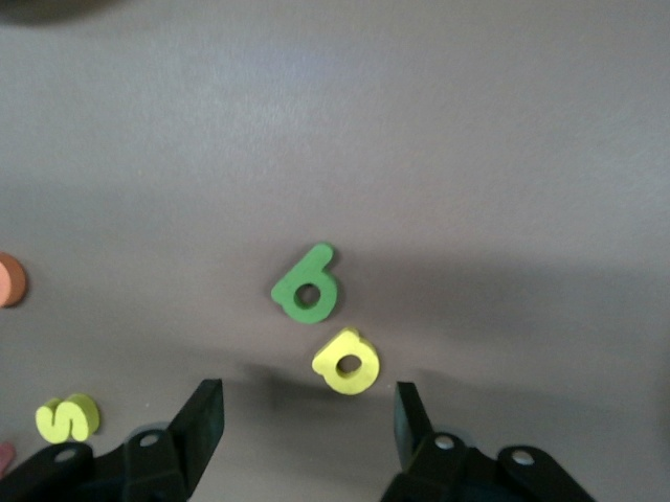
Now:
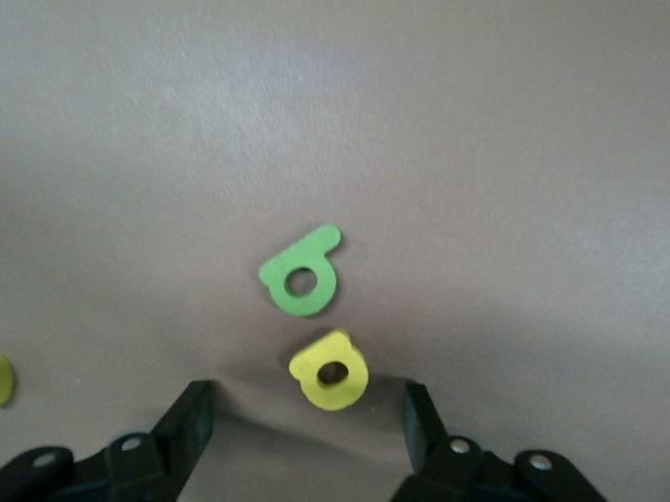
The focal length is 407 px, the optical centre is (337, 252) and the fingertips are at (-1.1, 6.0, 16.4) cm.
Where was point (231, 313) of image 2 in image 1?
[256, 330]
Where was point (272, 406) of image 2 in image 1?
[305, 398]
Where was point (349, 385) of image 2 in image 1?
[365, 372]
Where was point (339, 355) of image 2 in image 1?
[351, 349]
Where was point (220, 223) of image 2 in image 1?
[231, 257]
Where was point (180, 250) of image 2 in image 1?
[203, 286]
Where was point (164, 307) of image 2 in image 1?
[201, 335]
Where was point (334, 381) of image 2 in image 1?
[352, 370]
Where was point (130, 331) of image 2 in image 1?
[179, 358]
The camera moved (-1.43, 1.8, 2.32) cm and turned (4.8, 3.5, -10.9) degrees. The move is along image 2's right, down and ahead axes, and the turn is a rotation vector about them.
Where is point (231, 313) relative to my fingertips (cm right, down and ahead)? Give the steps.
In image 1: (256, 330)
Lens distortion: small
Corrected for the turn = (256, 330) rotated by (-4.8, -3.5, 10.9) degrees = (211, 347)
Shift in y = 347 − 313 = 34 px
Pixels from centre = 347 − 252 = 95 px
Depth = (focal length × move down − pixels from centre × move ahead) / shift = (407 × 1.8 − 95 × 2.32) / 34 = (732.6 − 220.4) / 34 = 512.2 / 34 = 15.1 cm
Right of the camera = (x − centre x) × depth / focal length = (231 − 337) × 15.1 / 407 = -3.9 cm
Down from the camera = (y − centre y) × depth / focal length = (313 − 252) × 15.1 / 407 = 2.3 cm
Offset = (right, down, depth) − fingertips = (-3.9, 2.3, 15.1) − (-1.1, 6.0, 16.4) = (-2.8, -3.7, -1.3) cm
If I closed now, would that point be between the fingertips? no
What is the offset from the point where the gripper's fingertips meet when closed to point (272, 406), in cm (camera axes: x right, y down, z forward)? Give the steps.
In image 1: (305, 398)
Lens distortion: small
Corrected for the turn = (305, 398) rotated by (-4.8, -3.5, 10.9) degrees = (247, 427)
Shift in x = 247 − 272 = -25 px
Pixels from centre = 247 − 337 = -90 px
Depth = (focal length × move right − pixels from centre × move ahead) / shift = (407 × (-1.43) − (-90) × 2.32) / (-25) = (-582.01 − (-208.8)) / (-25) = -373.21 / (-25) = 14.9 cm
Right of the camera = (x − centre x) × depth / focal length = (272 − 337) × 14.9 / 407 = -2.4 cm
Down from the camera = (y − centre y) × depth / focal length = (406 − 252) × 14.9 / 407 = 5.6 cm
Offset = (right, down, depth) − fingertips = (-2.4, 5.6, 14.9) − (-1.1, 6.0, 16.4) = (-1.3, -0.4, -1.5) cm
If I closed now, would that point be between the fingertips? yes
